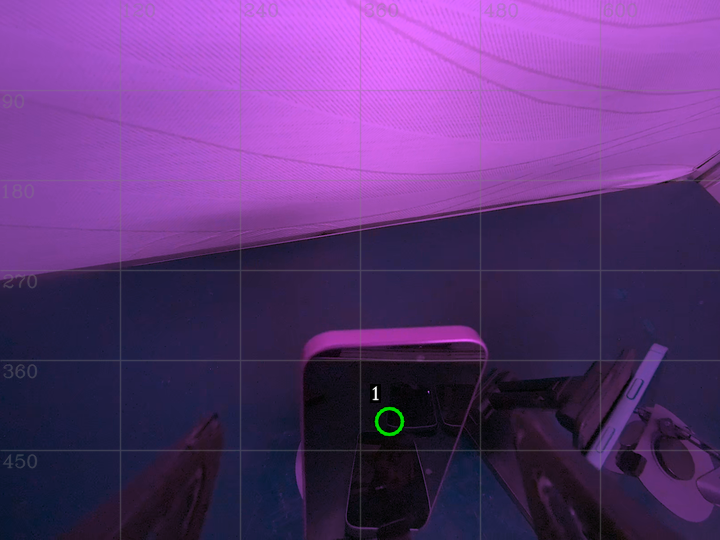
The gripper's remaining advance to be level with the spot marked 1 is 22 millimetres.
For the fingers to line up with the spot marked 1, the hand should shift 10 millimetres right.
